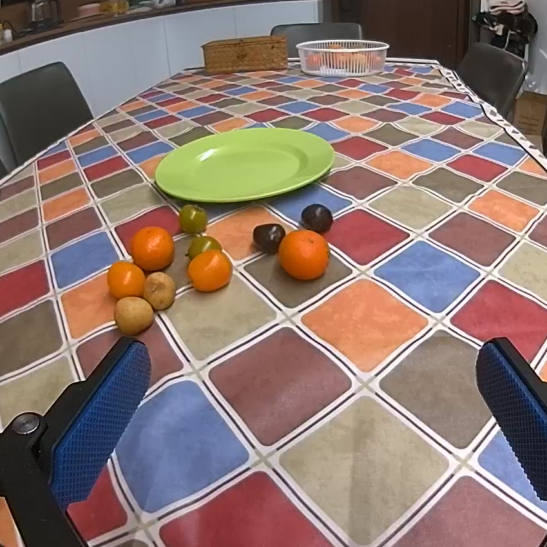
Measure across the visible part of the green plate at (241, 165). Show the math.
True size ≈ 21.6 cm
Opposite edges: (155, 176), (334, 153)
Apparent size = √((334 - 155)² + (176 - 153)²) = 180 px
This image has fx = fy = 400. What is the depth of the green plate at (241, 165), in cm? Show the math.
Depth = focal length × true size / apparent size = 400 × 21.6 / 180 = 48.0 cm
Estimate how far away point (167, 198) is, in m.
0.43
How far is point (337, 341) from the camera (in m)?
0.25
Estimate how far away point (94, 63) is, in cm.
139.4
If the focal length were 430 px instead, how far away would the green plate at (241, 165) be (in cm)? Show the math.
Depth = focal length × true size / apparent size = 430 × 21.6 / 180 = 51.6 cm
